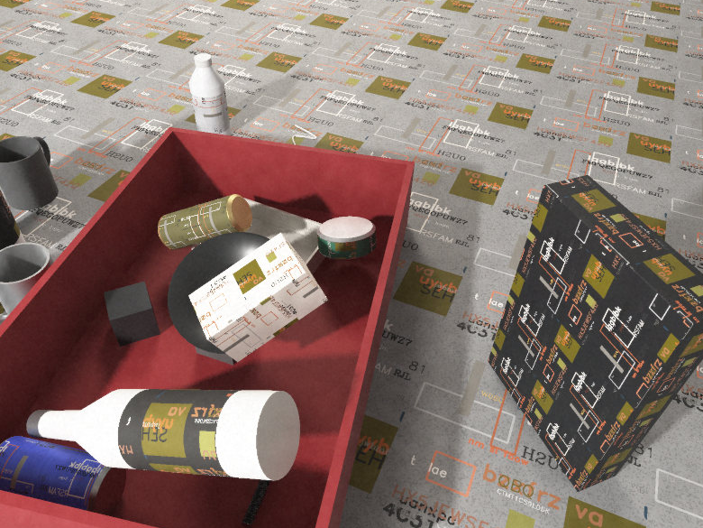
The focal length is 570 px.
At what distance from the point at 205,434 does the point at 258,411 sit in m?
0.052

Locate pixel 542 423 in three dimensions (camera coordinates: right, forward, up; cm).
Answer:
(22.2, 66.8, -18.6)

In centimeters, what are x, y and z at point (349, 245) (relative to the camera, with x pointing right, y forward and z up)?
(-0.3, 79.6, 2.5)

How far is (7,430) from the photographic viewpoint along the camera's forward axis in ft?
2.139

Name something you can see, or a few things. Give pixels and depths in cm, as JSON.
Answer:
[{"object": "bottle", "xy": [209, 97], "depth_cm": 106.0}, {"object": "mug", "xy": [26, 174], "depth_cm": 91.7}, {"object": "box", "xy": [257, 299], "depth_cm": 61.7}]

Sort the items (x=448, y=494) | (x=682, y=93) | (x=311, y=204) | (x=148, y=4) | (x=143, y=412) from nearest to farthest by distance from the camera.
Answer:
(x=143, y=412)
(x=448, y=494)
(x=311, y=204)
(x=682, y=93)
(x=148, y=4)

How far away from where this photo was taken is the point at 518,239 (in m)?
0.937

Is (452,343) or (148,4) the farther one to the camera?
(148,4)

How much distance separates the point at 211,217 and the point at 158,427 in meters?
0.335

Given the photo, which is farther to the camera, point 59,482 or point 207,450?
point 59,482

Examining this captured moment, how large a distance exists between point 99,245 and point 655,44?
1.472 m

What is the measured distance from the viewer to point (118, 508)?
1.982 feet

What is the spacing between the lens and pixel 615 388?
533 millimetres

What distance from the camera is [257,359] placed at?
747 millimetres

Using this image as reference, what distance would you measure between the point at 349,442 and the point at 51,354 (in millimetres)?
404

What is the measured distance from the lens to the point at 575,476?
629 mm

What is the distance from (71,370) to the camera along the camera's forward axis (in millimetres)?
727

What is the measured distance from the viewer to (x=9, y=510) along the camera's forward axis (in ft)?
1.629
